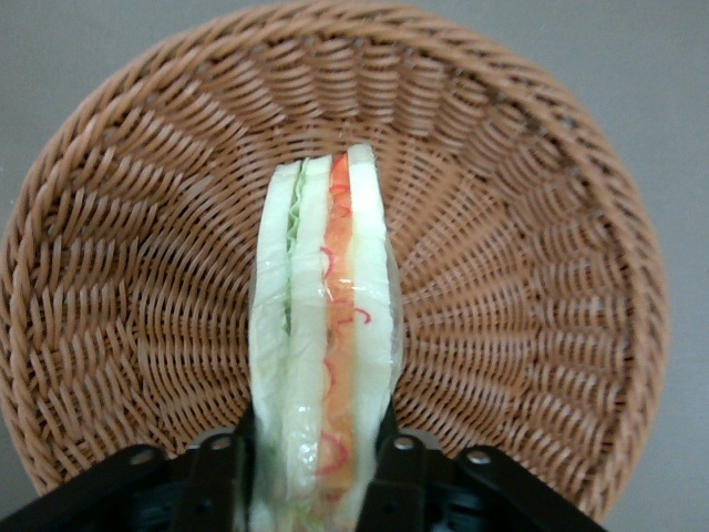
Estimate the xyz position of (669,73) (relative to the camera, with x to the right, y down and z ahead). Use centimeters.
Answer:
(16.7, -10.6, 23.0)

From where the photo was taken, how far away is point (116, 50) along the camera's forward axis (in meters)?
0.22

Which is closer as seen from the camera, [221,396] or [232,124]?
[232,124]

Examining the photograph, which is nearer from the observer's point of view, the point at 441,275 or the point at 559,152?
the point at 559,152

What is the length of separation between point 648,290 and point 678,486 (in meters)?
0.16

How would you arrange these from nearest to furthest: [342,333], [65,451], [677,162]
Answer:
[342,333] < [65,451] < [677,162]

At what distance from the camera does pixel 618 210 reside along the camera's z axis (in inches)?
7.03

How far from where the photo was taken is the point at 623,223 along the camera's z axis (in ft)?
0.58

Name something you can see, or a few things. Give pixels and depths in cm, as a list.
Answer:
- sandwich (325,345): 13.7 cm

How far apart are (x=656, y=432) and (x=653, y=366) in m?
0.10

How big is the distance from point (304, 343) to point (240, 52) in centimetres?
11.9

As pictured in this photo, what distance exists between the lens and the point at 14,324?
0.18m

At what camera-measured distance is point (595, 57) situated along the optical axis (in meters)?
0.23

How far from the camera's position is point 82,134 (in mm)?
170

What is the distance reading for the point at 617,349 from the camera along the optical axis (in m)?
0.19

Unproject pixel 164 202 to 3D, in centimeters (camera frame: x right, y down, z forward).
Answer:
(-9.8, -3.5, 21.7)

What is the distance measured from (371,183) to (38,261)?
0.485ft

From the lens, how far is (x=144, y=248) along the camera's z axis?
8.74 inches
